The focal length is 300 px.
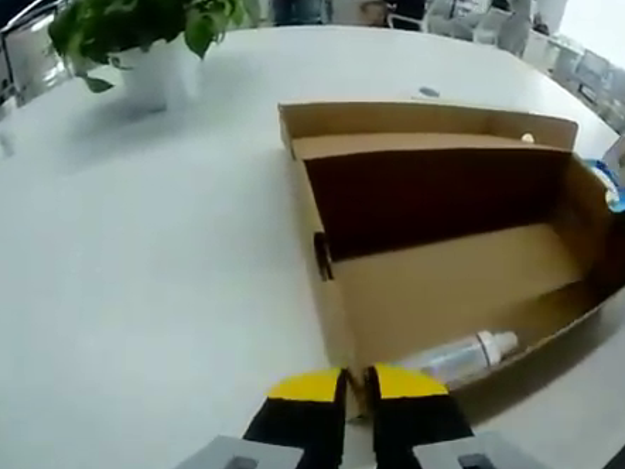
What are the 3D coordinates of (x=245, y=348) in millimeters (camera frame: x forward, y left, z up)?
(201, 50, -81)

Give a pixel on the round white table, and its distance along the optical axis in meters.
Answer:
[108,294], 0.225 meters

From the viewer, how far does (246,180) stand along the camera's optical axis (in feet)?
1.028

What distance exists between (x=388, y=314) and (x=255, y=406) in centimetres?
11.8

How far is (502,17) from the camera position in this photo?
1948mm

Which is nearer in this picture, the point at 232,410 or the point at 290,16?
the point at 232,410

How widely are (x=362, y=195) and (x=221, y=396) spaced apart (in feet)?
0.586

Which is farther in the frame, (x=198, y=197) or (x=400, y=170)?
(x=198, y=197)

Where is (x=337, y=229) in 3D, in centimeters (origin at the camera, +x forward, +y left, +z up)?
(23.8, -2.0, 0.4)

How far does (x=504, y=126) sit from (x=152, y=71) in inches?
21.10

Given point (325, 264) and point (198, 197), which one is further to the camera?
point (198, 197)

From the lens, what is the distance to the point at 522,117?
0.960ft

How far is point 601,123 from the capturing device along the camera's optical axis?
1.728ft

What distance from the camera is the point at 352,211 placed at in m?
0.230

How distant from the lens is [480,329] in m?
0.198

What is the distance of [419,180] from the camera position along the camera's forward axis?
22.1cm

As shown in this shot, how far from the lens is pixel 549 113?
0.486 metres

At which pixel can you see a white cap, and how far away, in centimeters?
[491, 348], 16.3 centimeters

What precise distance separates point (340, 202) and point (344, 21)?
2.999 metres
